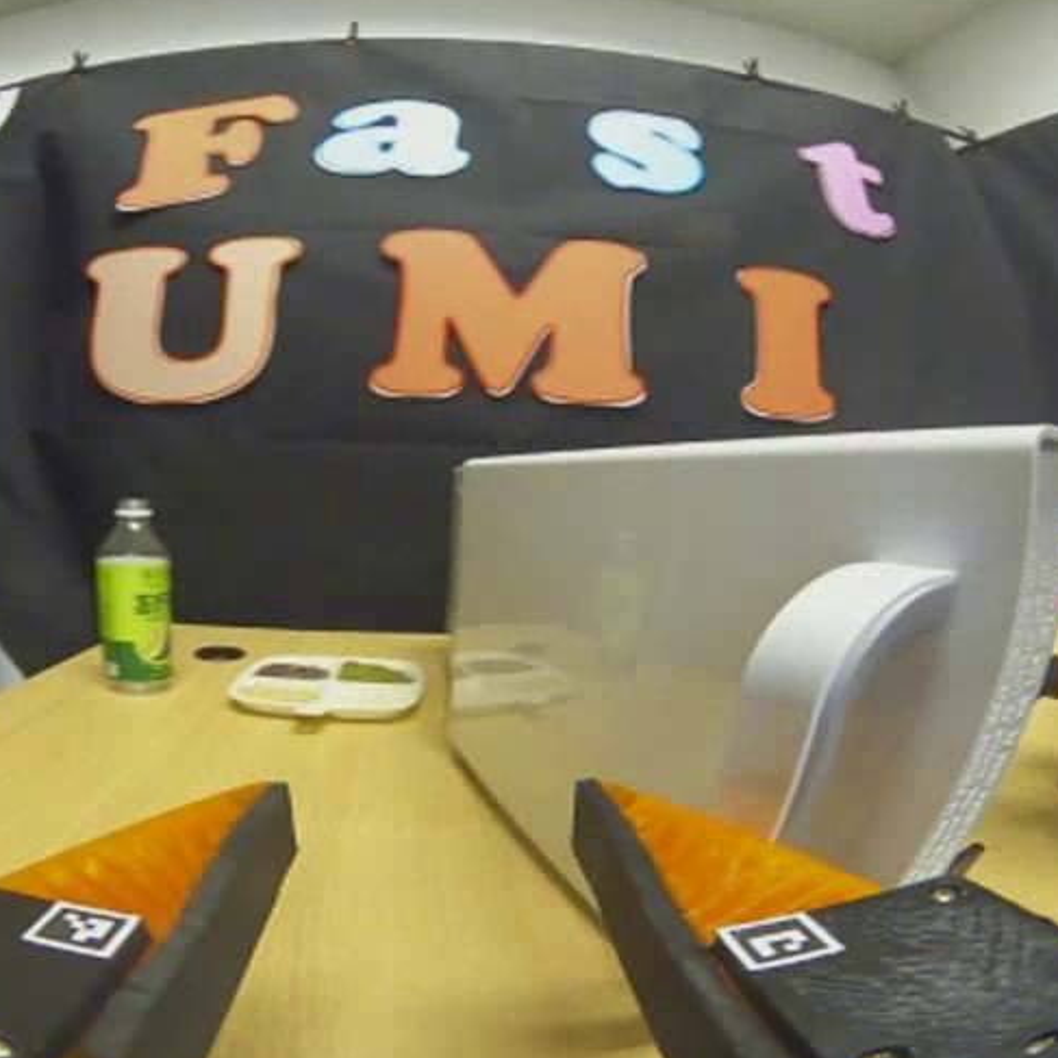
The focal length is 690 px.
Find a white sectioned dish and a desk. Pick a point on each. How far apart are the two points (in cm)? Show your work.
White sectioned dish: pixel (324, 687), depth ≈ 58.8 cm
Desk: pixel (385, 943), depth ≈ 24.5 cm
Offset across the image ≈ 8.4 cm
Depth offset = 58.8 − 24.5 = 34.3 cm
Straight-line distance = √(offset across the image² + depth offset²) = √(8.4² + 34.3²) = 35.3 cm
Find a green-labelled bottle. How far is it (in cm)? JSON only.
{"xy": [133, 600], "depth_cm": 55.7}
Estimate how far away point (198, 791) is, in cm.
38.8
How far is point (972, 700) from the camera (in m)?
0.104
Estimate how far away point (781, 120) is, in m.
0.867
